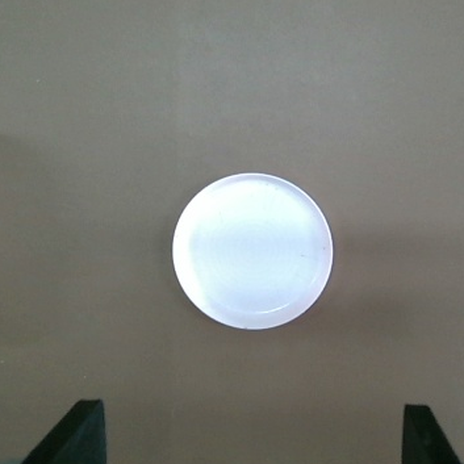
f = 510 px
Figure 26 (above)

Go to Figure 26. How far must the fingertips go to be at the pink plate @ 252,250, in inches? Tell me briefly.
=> About 17.5 in straight-line.
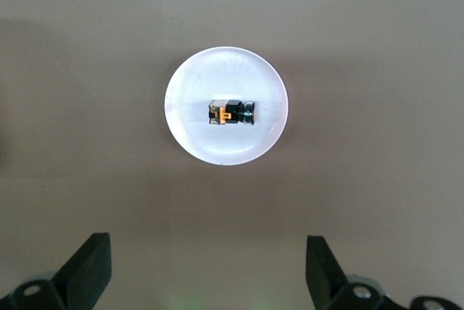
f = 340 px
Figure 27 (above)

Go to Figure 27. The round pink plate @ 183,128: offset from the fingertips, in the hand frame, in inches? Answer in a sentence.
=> Move 2.5 in to the left, 0.3 in up and 14.5 in forward.
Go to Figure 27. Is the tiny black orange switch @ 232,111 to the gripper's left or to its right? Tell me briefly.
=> Right, judging by the image.
